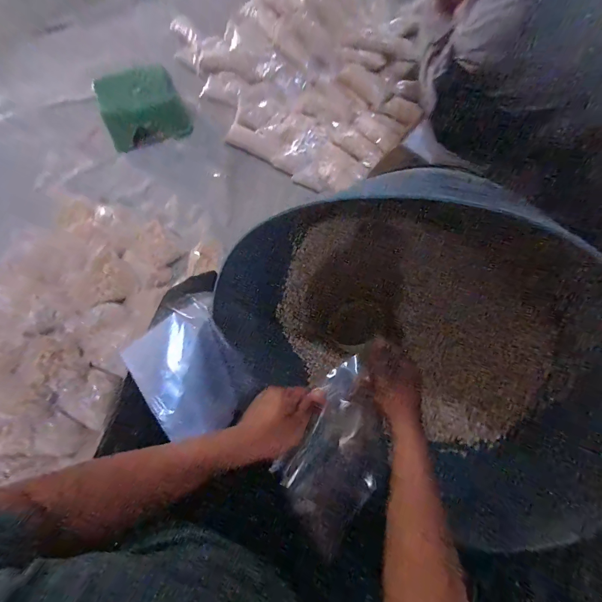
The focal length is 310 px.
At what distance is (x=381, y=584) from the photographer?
1.183 feet

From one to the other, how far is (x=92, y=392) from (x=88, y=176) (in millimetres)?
763

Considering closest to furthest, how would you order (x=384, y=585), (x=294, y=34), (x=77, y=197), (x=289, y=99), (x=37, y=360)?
(x=384, y=585)
(x=37, y=360)
(x=77, y=197)
(x=289, y=99)
(x=294, y=34)

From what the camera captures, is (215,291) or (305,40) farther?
(305,40)

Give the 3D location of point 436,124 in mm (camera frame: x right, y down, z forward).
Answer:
(345, -448, 788)

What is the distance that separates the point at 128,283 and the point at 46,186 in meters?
0.568

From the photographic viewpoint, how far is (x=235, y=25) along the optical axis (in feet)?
4.282

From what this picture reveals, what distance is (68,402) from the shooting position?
0.782 meters

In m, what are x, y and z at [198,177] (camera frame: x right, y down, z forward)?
(-0.376, -0.453, 1.136)

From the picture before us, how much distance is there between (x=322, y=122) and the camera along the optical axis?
3.801 feet

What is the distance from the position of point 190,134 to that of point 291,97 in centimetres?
41.6

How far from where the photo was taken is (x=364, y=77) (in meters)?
1.238

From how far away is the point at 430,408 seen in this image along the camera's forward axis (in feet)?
2.333

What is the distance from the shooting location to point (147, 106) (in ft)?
3.692

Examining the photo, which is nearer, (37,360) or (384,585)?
(384,585)

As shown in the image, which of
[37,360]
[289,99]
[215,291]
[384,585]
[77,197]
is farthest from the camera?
[289,99]

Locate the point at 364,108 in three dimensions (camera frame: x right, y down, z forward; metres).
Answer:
(0.241, -0.734, 1.185)

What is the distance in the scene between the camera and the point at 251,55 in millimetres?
1188

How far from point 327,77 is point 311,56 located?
0.467 feet

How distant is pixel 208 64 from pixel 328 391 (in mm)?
1374

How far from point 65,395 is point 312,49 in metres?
1.481

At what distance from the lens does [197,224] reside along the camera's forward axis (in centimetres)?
101.3
